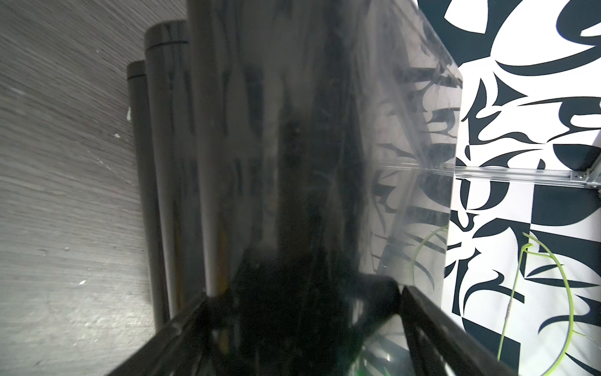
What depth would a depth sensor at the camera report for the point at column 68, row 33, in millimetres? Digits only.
132
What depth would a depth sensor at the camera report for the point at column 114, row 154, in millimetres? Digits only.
153
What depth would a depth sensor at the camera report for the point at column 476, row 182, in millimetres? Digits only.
806
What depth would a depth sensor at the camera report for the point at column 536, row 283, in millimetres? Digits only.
616
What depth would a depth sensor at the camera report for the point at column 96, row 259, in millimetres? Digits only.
152
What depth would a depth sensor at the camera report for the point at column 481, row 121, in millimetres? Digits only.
616
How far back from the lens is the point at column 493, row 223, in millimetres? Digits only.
729
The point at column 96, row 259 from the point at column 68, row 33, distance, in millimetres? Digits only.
142
